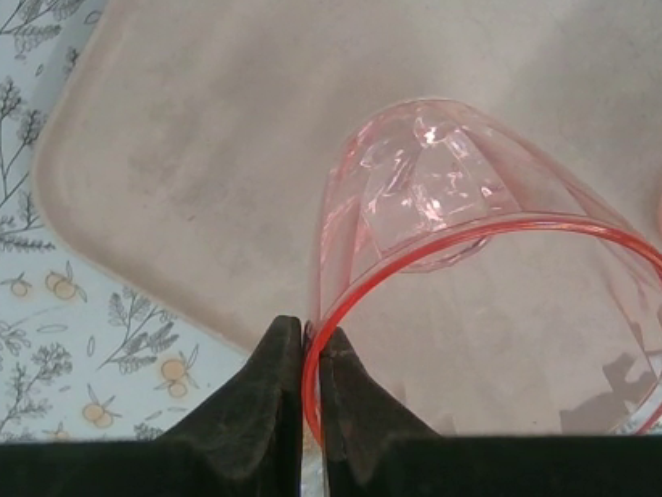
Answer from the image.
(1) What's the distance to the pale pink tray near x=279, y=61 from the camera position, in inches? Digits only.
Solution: 9.1
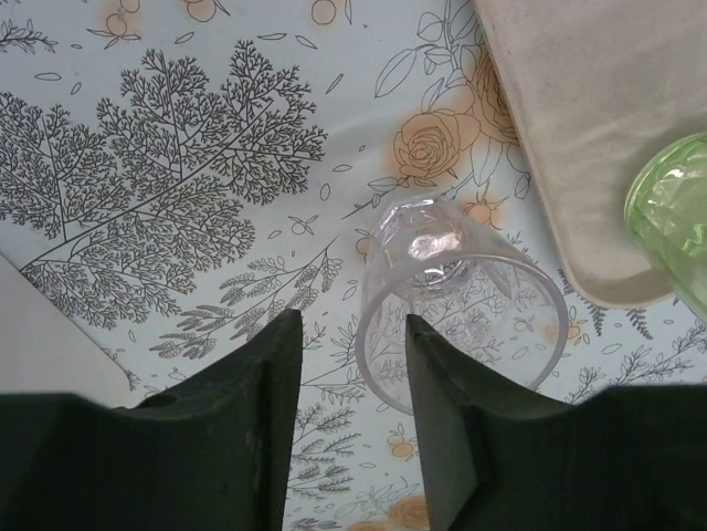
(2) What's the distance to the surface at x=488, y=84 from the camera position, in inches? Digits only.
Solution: 6.3
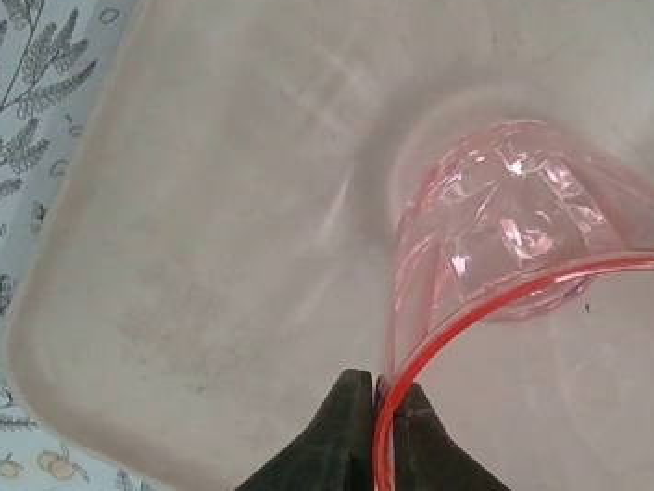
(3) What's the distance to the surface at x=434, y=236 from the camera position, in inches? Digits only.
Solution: 8.4
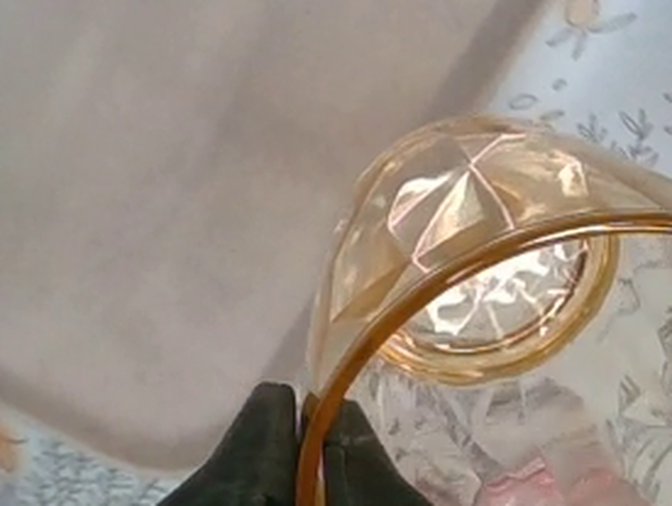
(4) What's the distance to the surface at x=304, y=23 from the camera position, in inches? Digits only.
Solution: 9.6
